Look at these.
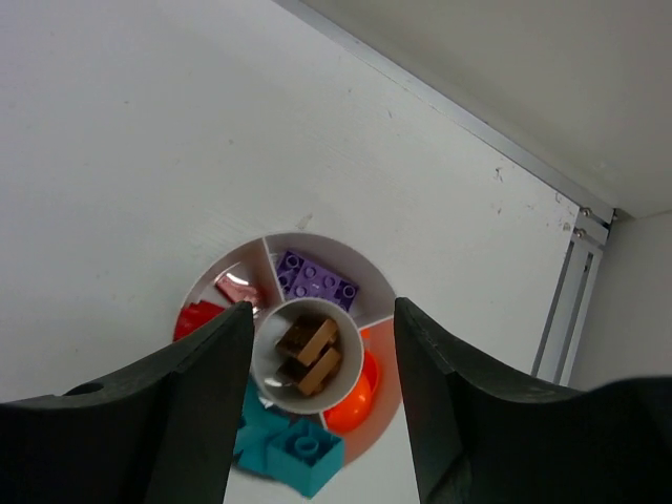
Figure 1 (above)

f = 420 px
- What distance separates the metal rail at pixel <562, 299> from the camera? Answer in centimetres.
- 44.9 cm
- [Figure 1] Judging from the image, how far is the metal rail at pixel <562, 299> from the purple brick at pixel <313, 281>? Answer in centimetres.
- 31.1 cm
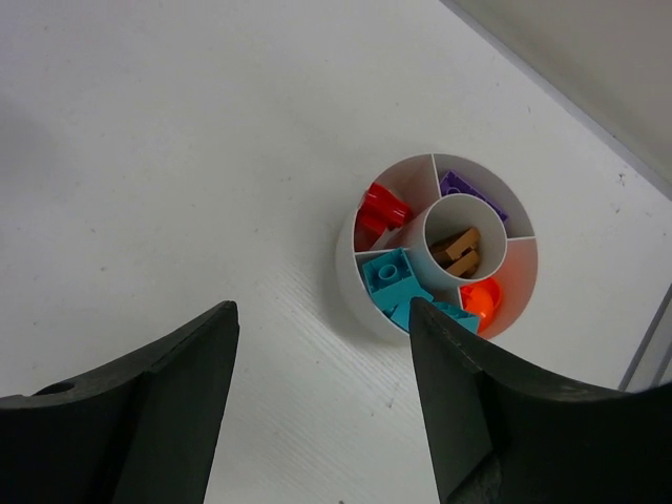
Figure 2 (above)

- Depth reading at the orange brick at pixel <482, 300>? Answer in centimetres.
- 33.3 cm
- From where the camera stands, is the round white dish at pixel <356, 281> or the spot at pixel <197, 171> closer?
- the round white dish at pixel <356, 281>
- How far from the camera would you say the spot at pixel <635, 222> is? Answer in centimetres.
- 46.1 cm
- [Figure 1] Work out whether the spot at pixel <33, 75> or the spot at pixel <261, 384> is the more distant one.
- the spot at pixel <33, 75>
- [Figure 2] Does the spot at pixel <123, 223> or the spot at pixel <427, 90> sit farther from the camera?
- the spot at pixel <427, 90>
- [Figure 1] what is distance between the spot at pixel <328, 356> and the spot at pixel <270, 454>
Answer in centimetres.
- 6.3 cm
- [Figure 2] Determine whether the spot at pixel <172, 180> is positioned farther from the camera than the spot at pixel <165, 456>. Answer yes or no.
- yes
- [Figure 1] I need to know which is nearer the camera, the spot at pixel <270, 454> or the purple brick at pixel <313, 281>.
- the spot at pixel <270, 454>
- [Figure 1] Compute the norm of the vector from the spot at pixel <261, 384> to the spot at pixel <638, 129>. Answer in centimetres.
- 41.0 cm
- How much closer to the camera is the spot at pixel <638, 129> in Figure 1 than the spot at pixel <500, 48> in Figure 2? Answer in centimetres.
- 9.9 cm
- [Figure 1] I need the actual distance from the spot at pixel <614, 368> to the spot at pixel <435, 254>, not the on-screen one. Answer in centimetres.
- 22.5 cm
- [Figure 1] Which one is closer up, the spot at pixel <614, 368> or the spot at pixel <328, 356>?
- the spot at pixel <328, 356>
